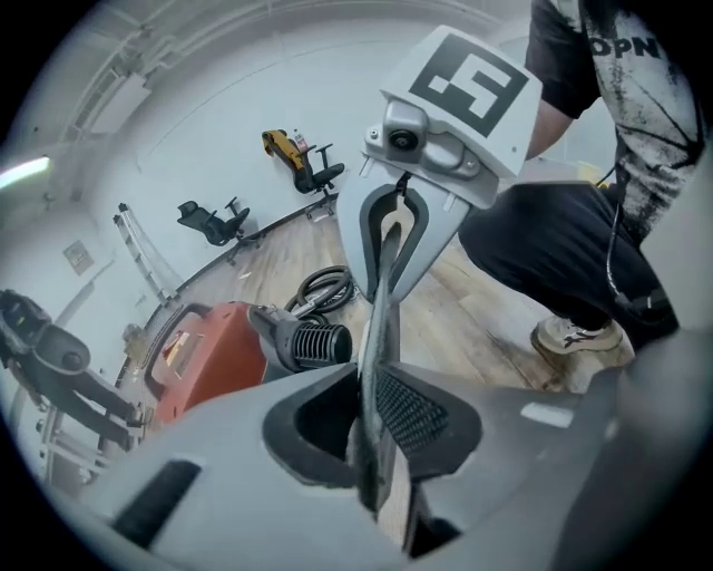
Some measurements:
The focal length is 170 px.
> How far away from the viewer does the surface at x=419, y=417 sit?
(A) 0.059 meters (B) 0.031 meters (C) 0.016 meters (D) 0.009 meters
(A) 0.059 meters
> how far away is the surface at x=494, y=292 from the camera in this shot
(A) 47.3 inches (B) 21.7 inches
(B) 21.7 inches
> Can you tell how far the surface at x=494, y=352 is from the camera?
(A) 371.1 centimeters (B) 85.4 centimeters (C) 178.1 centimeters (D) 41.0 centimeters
(D) 41.0 centimeters
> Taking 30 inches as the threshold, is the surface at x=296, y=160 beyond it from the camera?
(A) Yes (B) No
(A) Yes
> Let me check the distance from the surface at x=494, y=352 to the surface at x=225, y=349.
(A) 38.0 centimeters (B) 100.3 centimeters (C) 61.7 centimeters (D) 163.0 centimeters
(C) 61.7 centimeters
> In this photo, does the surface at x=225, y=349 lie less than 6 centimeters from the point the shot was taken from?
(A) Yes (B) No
(B) No
